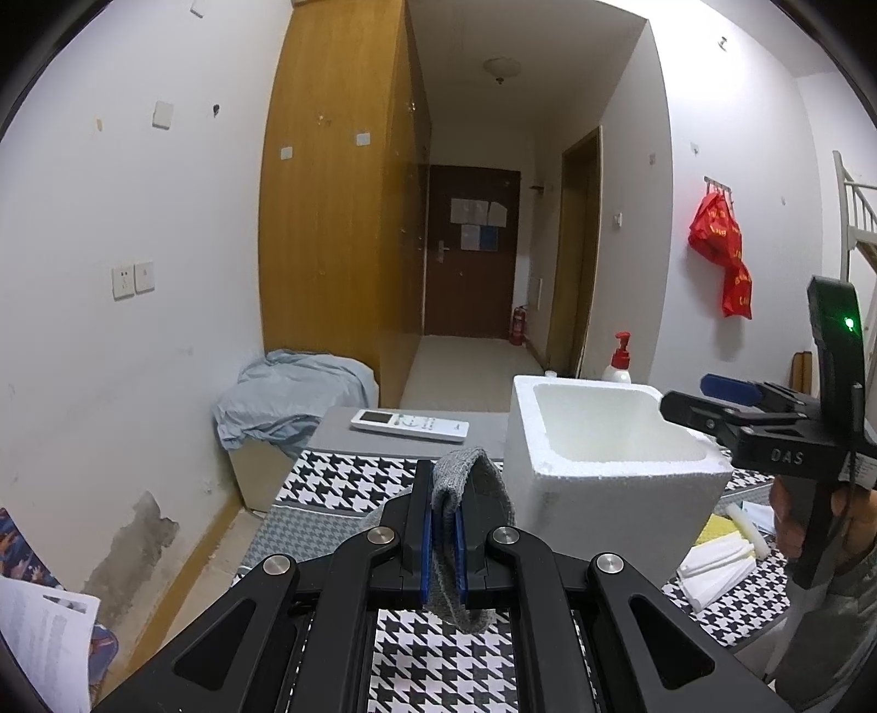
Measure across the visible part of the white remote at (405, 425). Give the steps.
Physical size ≈ 18.9 cm
Edges: (352, 419), (467, 432)
Size in pixels = √((467 − 352)² + (432 − 419)²) = 116 px
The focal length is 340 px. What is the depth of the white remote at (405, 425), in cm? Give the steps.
Distance from the camera = focal length × physical size ÷ size in pixels = 340 × 18.9 ÷ 116 = 55.4 cm
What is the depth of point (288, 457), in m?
1.075
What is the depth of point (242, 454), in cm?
108.5
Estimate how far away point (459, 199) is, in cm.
342.4
